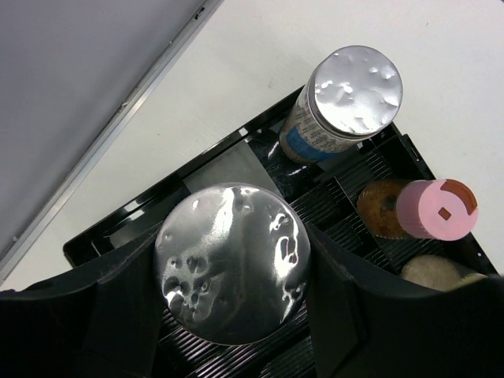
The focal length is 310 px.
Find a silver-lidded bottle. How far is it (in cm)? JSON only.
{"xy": [231, 264], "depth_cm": 10.4}
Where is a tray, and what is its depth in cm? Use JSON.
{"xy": [228, 171], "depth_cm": 33.0}
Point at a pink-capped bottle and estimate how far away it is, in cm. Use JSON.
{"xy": [437, 209], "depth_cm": 22.8}
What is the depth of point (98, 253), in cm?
31.7
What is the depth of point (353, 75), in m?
0.189
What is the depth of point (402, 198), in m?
0.251
